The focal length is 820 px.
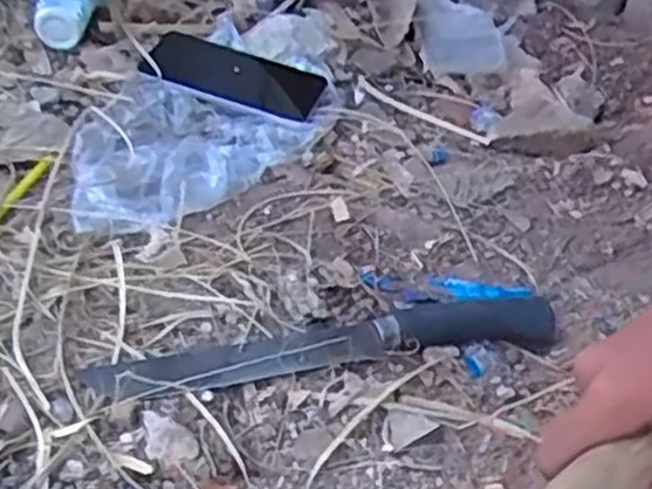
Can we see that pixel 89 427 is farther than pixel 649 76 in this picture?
No

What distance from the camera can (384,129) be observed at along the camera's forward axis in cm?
73.2

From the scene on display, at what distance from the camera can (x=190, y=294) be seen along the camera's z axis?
1.721 ft

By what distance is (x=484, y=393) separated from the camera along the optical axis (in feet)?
1.669

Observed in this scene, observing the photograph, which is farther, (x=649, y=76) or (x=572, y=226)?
(x=649, y=76)

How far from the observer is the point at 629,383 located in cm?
34.3

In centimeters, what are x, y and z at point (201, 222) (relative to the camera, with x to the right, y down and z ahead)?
(-9.1, -1.6, 59.6)

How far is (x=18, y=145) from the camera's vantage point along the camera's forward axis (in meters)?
0.637

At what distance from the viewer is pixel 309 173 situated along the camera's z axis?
2.185 feet

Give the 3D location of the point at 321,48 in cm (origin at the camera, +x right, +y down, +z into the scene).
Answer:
(-0.5, -19.1, 80.4)

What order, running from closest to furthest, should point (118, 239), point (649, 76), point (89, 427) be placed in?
point (89, 427) < point (118, 239) < point (649, 76)

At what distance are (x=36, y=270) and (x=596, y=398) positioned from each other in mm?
355

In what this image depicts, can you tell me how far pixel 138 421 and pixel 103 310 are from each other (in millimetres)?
90

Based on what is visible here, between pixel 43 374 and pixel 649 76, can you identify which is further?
pixel 649 76

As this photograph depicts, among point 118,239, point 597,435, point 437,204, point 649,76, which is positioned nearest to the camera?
point 597,435

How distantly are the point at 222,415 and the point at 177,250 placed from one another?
0.460ft

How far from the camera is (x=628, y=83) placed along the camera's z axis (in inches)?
32.67

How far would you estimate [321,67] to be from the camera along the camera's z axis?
2.565ft

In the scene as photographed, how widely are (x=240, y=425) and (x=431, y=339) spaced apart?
14.0cm

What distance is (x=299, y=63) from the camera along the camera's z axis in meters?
0.776

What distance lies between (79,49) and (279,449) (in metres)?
0.462

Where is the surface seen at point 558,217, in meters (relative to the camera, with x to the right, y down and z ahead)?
(0.185, -0.022, 0.655)

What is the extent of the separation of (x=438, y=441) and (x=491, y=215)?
229 millimetres
